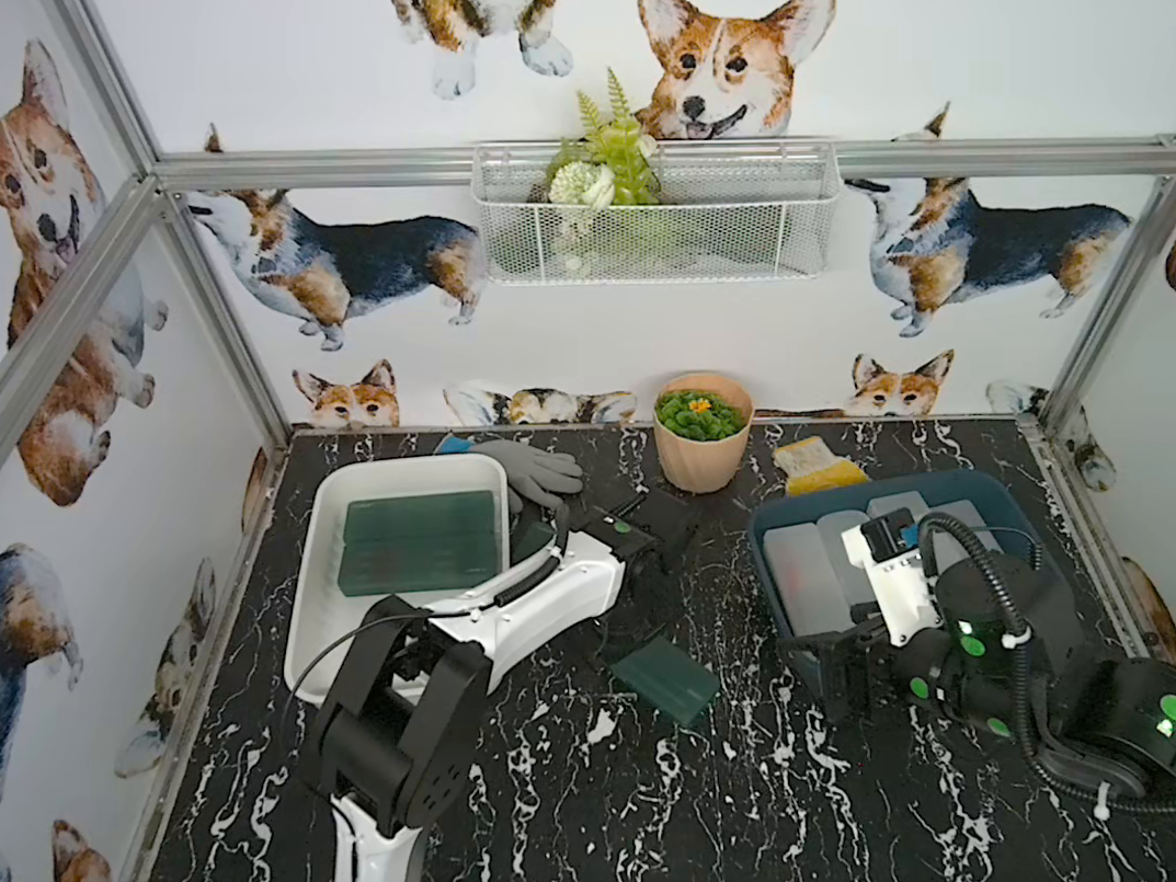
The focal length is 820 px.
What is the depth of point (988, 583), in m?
0.462
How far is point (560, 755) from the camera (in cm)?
91.8
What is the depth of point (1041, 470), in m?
1.199
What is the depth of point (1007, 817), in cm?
86.8
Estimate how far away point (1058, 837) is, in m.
0.856
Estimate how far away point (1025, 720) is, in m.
0.481
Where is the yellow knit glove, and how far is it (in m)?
(808, 465), 1.177 m
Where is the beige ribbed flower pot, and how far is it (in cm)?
(703, 419), 108.0 cm
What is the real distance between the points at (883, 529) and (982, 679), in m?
0.123
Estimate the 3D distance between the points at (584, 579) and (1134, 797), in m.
0.380
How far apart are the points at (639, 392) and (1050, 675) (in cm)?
84.4
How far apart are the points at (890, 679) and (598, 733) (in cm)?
43.4
